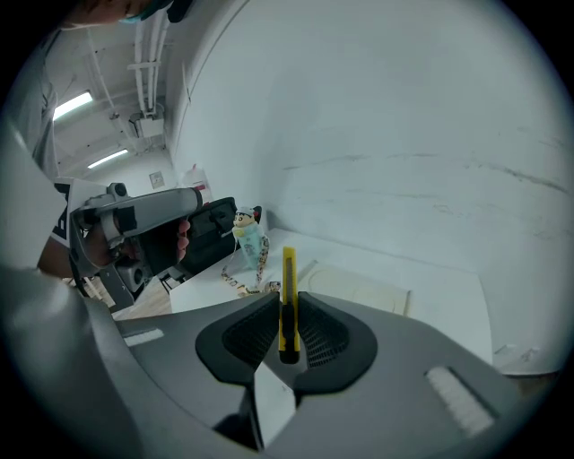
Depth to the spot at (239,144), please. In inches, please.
27.2 in

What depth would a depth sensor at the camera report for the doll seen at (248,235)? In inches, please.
16.1 in

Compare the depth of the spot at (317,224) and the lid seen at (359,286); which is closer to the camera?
The lid seen at (359,286)

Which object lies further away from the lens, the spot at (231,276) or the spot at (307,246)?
The spot at (307,246)

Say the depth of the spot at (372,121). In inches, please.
10.5 in

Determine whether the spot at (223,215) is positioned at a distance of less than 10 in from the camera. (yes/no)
No

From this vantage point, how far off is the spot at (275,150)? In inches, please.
21.1 in

